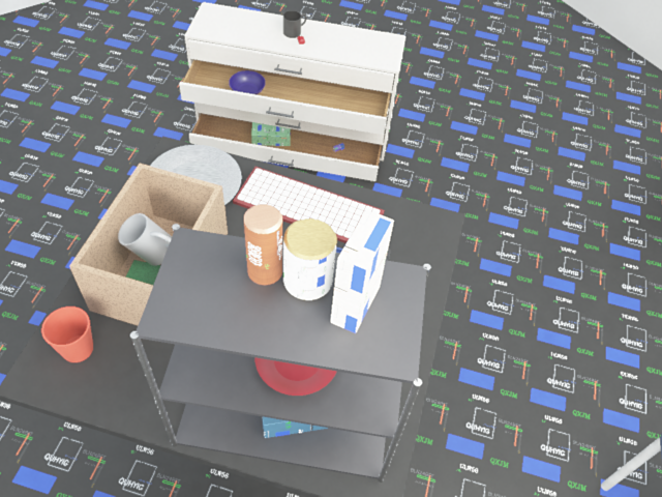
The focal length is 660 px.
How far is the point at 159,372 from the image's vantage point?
136.8 cm

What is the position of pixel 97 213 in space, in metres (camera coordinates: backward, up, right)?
(-2.748, 0.144, -0.973)

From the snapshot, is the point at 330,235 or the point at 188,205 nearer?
the point at 330,235

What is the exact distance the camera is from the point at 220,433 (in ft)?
4.233

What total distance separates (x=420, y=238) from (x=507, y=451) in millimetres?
1023

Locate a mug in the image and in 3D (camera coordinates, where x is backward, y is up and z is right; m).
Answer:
(149, 240), at (-1.404, 0.016, -0.387)

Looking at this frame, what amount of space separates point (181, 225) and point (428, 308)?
2.049 ft

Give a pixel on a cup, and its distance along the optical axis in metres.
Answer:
(68, 331), 1.384 metres

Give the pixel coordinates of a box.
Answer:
(360,270)

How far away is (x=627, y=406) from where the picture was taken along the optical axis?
2.366 m

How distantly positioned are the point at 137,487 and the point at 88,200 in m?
1.252

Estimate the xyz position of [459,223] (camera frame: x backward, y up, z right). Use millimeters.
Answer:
(-1657, 64, 325)

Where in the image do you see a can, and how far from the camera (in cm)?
(264,243), 90.9 cm

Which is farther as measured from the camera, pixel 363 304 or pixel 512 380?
pixel 512 380

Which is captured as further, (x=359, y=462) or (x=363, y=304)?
(x=359, y=462)

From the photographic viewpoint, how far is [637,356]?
249.1cm

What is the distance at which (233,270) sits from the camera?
1009 mm

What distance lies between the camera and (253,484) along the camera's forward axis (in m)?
2.128

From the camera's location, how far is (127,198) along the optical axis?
1.448 meters

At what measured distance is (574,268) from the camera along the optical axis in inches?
107.23

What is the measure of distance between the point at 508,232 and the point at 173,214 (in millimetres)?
1683
